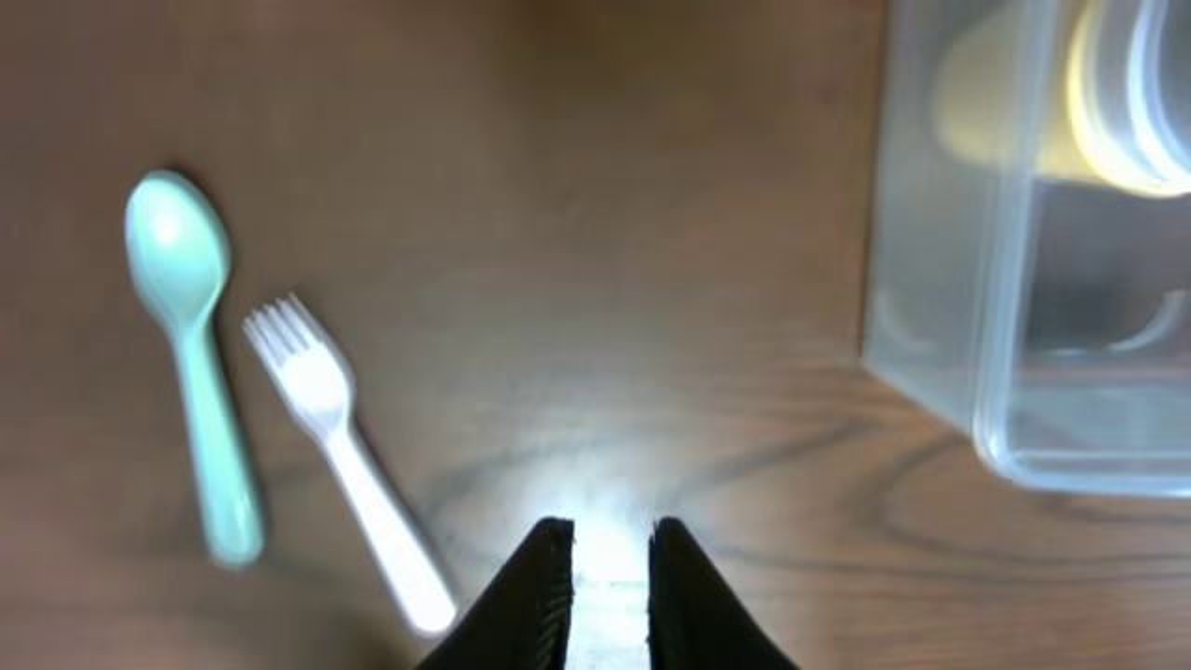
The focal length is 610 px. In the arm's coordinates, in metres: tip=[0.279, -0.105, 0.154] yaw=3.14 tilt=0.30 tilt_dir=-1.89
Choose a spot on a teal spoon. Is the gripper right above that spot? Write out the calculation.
Teal spoon: at (179, 257)
Spot straight below the gripper: (559, 346)
Error right in the image ~ -0.147 m
Error up in the image ~ 0.039 m
Image right, in the arm's axes = (cos(yaw), sin(yaw)) = (cos(3.14), sin(3.14)) = (-1.000, 0.002)
Image up, in the arm's axes = (-sin(yaw), cos(yaw)) = (-0.002, -1.000)
Move = error right * image right + error up * image up = -0.147 * (-1.000, 0.002) + 0.039 * (-0.002, -1.000) = (0.147, -0.039) m
Goal = tip + move = (0.279, -0.105) + (0.147, -0.039) = (0.426, -0.144) m
Distance to move = sqrt(0.147**2 + (-0.039)**2) = 0.152 m
Lined up (within 0.02 m)? 0.152 >= 0.02, so no
